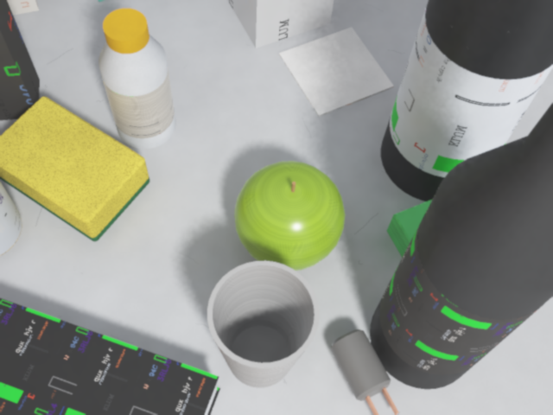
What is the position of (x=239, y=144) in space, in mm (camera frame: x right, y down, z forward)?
(-30, -52, 558)

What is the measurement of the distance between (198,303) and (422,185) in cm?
19.4

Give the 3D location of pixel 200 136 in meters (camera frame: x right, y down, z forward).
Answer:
(-0.063, -0.059, 0.560)

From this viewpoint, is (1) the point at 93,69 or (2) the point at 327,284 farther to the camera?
(1) the point at 93,69

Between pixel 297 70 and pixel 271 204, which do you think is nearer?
pixel 271 204

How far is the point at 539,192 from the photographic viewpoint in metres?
0.273

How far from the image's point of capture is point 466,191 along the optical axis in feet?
1.002

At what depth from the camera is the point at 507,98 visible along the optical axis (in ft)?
1.380

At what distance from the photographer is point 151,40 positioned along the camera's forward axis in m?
0.479

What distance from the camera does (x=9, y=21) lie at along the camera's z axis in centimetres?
49.8

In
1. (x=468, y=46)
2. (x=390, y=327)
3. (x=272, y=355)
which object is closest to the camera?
(x=468, y=46)

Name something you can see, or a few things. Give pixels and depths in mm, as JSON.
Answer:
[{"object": "tile", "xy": [335, 71], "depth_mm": 596}, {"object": "cup", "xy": [263, 321], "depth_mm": 476}, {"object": "bottle", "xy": [136, 80], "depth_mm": 479}, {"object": "charger", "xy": [362, 367], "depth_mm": 448}]

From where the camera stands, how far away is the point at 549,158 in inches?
10.18

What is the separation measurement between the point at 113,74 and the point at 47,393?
0.219 m

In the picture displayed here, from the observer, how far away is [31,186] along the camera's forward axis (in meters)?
0.494

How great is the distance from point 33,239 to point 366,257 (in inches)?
9.95

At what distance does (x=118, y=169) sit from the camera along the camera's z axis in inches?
19.78

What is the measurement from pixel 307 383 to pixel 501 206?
0.231 metres
